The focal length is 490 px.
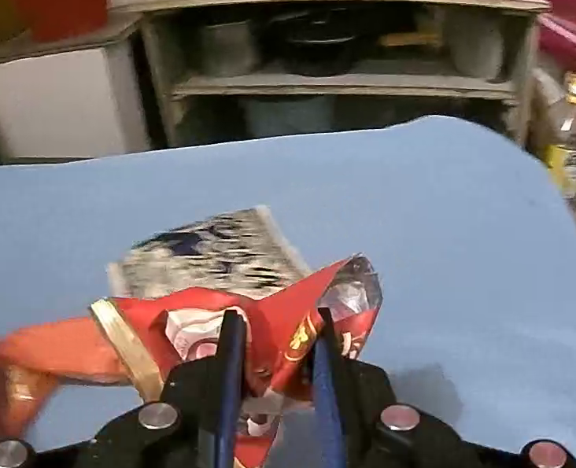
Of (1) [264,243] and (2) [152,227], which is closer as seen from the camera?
(1) [264,243]

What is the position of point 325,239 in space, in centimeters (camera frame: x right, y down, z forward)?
(2.6, 0.4, 34.2)

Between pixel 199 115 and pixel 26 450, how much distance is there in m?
1.032

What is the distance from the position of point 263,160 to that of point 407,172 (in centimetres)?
12.6

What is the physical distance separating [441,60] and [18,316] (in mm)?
905

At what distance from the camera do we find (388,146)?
43.0cm

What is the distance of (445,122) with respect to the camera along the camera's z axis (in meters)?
0.471

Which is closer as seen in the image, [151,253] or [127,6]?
[151,253]

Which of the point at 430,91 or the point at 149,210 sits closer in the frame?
the point at 149,210

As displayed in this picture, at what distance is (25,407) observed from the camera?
0.238 meters

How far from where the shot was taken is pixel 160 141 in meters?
1.013

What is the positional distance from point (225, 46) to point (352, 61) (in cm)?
26.1

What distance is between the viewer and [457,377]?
247 millimetres

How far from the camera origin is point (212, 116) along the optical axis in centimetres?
108.6

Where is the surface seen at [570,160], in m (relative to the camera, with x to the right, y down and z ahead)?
(0.685, -0.169, 1.022)

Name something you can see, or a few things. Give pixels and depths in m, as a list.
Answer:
- crumpled red snack wrapper (271, 343): 0.119 m

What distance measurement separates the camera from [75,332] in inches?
10.67

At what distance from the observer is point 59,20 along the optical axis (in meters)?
0.783
